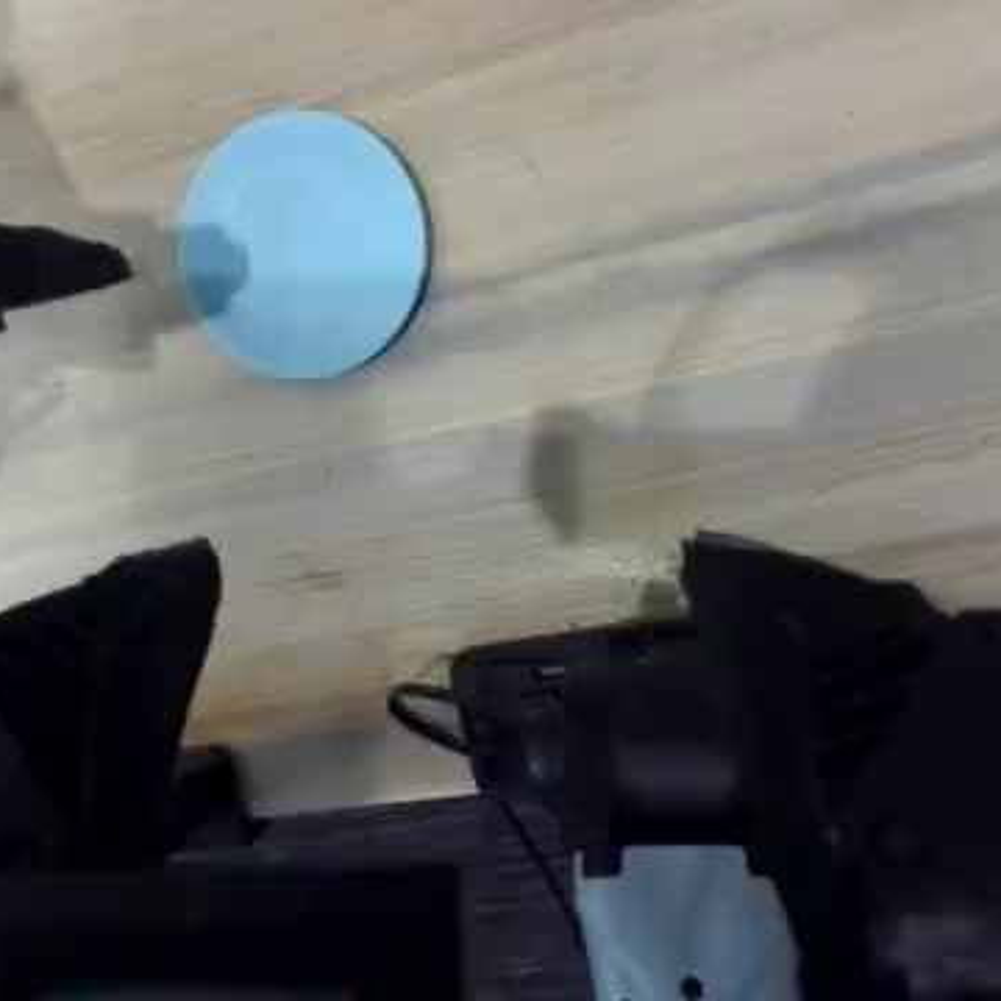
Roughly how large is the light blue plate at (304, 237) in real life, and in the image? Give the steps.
Physical size ≈ 11.3 cm
Opposite edges: (304, 112), (304, 376)
Apparent size = 376 − 112 = 264 px
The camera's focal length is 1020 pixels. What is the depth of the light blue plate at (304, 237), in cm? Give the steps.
Distance = focal length × physical size / apparent size = 1020 × 11.3 / 264 = 43.7 cm
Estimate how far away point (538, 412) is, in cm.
43.5
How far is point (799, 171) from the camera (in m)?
0.397
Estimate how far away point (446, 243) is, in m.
0.434
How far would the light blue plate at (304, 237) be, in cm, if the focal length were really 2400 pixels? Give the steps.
Distance = focal length × physical size / apparent size = 2400 × 11.3 / 264 = 102.7 cm
